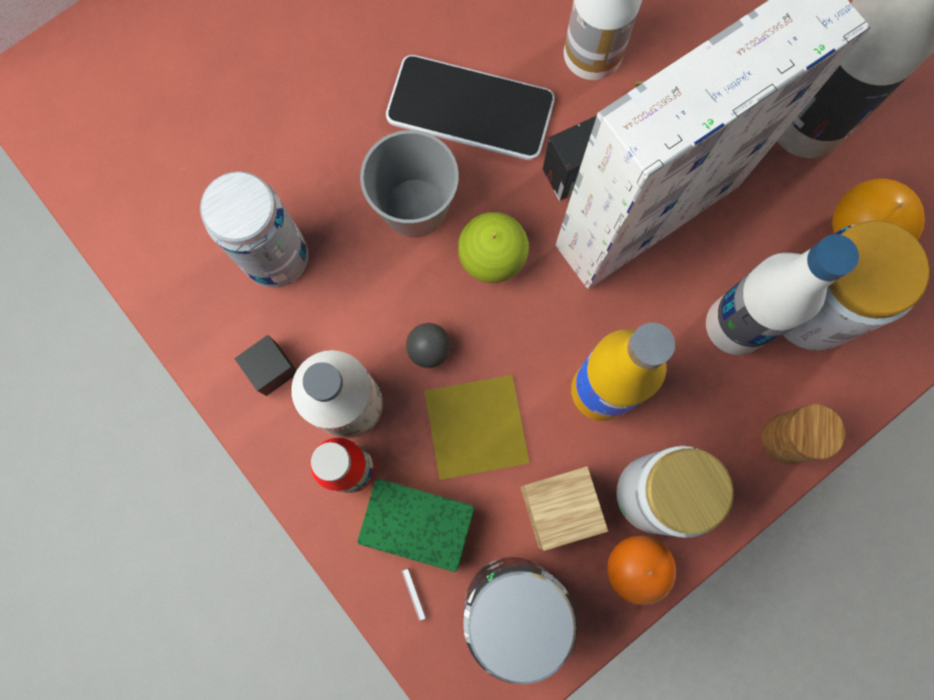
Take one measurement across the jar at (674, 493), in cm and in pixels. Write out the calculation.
Physical size ≈ 7.2 cm
Endpoints: (670, 535), (680, 446)
Size in the image = √((680 − 670)² + (535 − 446)²) = 90 px
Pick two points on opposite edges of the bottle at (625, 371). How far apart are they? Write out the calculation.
Physical size ≈ 5.7 cm
Endpoints: (598, 344), (650, 396)
Size in the image = √((650 − 598)² + (396 − 344)²) = 74 px
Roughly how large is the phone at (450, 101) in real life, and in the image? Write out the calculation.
Physical size ≈ 15.9 cm
Endpoints: (394, 87), (546, 126)
Size in the image = √((546 − 394)² + (126 − 87)²) = 157 px
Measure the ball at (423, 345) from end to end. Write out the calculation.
Physical size ≈ 4.1 cm
Endpoints: (406, 345), (451, 345)
Size in the image = 451 − 406 = 45 px
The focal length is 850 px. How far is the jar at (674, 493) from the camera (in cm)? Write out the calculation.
Distance = focal length × physical size / size in the image = 850 × 7.2 / 90 = 68.0 cm
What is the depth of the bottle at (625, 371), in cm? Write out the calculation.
Distance = focal length × physical size / size in the image = 850 × 5.7 / 74 = 65.5 cm
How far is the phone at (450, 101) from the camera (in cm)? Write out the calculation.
Distance = focal length × physical size / size in the image = 850 × 15.9 / 157 = 86.1 cm
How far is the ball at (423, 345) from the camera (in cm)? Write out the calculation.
Distance = focal length × physical size / size in the image = 850 × 4.1 / 45 = 77.4 cm
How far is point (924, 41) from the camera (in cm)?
65.9
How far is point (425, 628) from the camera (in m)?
0.78
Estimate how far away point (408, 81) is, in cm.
86.6
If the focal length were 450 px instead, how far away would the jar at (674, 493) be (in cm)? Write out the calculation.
Distance = focal length × physical size / size in the image = 450 × 7.2 / 90 = 36.0 cm
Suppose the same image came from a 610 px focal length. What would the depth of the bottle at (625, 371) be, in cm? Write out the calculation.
Distance = focal length × physical size / size in the image = 610 × 5.7 / 74 = 47.0 cm
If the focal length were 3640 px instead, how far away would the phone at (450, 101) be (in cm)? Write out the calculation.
Distance = focal length × physical size / size in the image = 3640 × 15.9 / 157 = 368.6 cm
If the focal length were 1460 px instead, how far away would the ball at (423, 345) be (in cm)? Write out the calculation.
Distance = focal length × physical size / size in the image = 1460 × 4.1 / 45 = 133.0 cm
